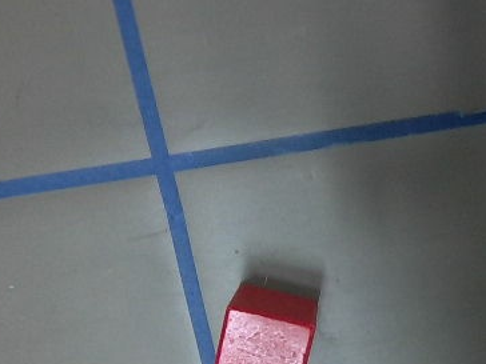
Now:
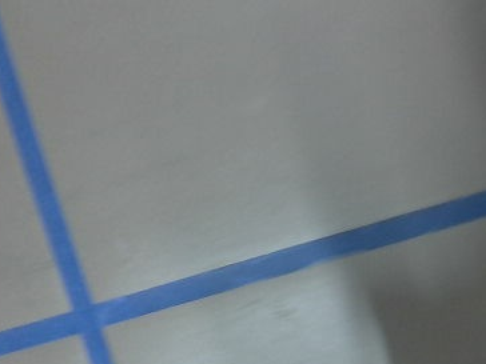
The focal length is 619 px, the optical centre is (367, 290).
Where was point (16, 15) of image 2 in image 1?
out of view
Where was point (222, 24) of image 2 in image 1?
out of view
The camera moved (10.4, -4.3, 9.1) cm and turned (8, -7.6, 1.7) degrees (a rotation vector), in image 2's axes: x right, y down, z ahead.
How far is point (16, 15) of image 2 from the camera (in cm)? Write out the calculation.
Match in image 1: out of view, so can't triangulate
Depth by eye ≈ 25.9 cm
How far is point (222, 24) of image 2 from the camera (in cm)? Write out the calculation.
Match in image 1: out of view, so can't triangulate
Depth by eye ≈ 25.4 cm
